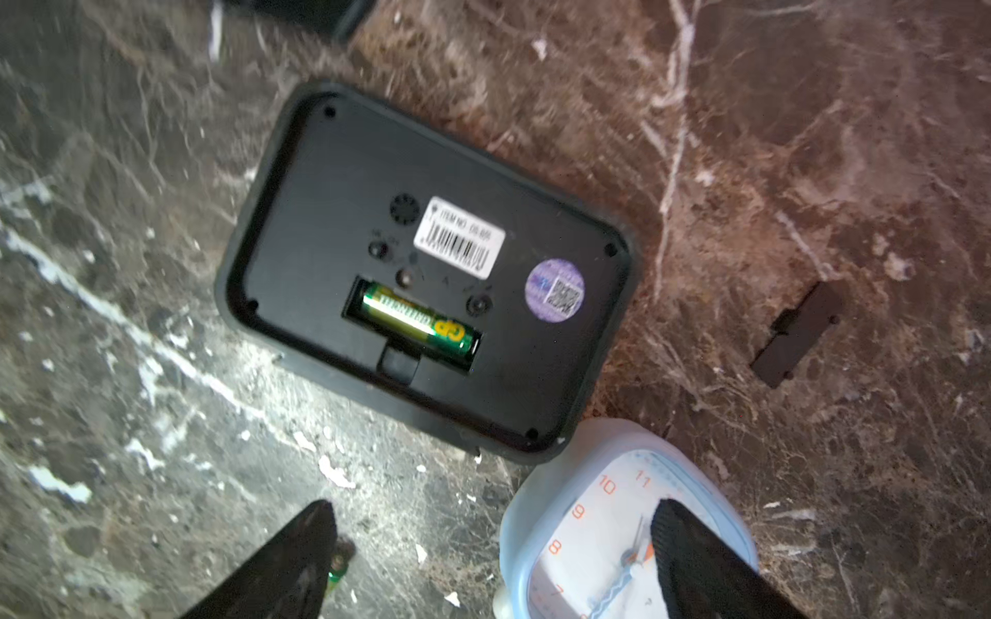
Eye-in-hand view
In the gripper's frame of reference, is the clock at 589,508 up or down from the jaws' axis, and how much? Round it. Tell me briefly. It's 4 cm down.
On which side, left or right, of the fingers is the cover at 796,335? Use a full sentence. Aligning the TCP with the cover at 796,335 requires a shift to the right.
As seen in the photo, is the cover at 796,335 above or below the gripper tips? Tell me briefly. The cover at 796,335 appears above the gripper tips in the photo.
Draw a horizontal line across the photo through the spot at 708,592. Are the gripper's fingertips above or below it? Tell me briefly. The gripper's fingertips appear above the spot at 708,592 in the photo.
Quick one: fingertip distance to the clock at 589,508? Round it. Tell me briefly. The clock at 589,508 sits 7 cm from the gripper's fingertips.
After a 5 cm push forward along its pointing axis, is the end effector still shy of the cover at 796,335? Yes
